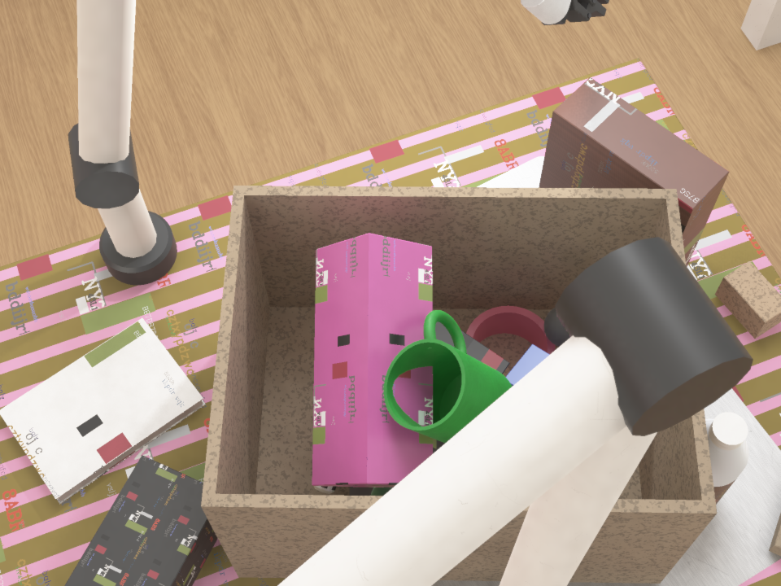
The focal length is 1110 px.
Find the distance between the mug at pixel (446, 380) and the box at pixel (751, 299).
14.9 inches
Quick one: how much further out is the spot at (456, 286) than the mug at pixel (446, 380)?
7.0 inches
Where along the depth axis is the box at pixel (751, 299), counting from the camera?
45.3 inches
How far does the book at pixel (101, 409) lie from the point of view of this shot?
44.4 inches
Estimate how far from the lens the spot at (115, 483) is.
43.6 inches
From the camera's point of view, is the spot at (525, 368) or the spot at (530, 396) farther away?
the spot at (525, 368)
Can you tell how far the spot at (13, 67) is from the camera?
85.5 inches
